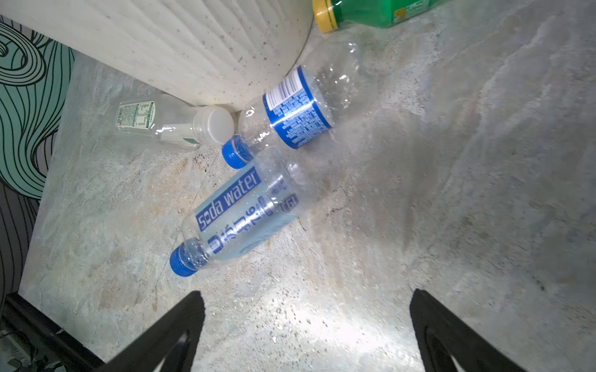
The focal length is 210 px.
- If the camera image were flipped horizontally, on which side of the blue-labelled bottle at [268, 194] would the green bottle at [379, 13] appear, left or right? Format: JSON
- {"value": "left"}
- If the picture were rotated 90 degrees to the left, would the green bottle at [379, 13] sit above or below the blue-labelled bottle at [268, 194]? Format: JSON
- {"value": "above"}
